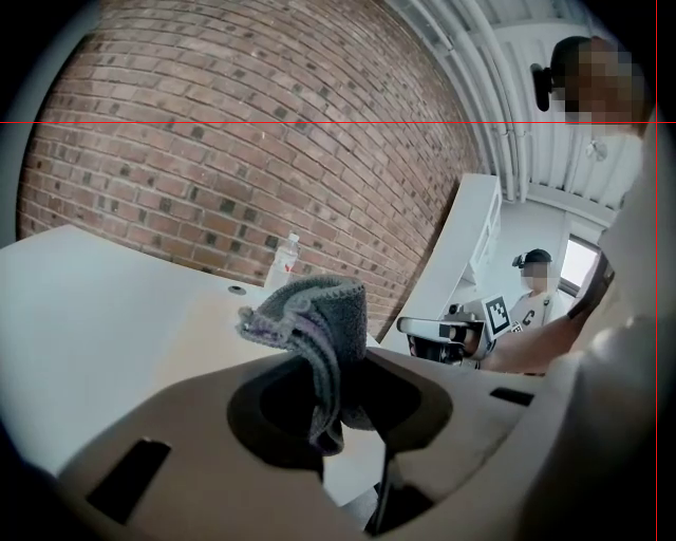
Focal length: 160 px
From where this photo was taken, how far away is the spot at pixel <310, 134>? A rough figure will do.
Depth: 0.45 m.
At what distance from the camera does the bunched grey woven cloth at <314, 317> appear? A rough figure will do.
Approximately 0.07 m.
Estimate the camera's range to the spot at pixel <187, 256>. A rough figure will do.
Maybe 0.41 m.
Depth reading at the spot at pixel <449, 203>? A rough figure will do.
The camera is 1.03 m from the spot at pixel <449, 203>.
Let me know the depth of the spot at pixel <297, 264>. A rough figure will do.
0.63 m from the camera.
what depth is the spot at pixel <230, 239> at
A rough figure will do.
Around 0.47 m.
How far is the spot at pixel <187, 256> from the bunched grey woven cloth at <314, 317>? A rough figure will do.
It comes to 0.59 m.
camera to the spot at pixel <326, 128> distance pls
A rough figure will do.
It's 0.47 m away.
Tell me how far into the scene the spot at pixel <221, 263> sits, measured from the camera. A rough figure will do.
The depth is 0.48 m.
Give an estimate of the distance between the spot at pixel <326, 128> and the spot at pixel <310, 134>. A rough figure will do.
That's roughly 0.07 m.
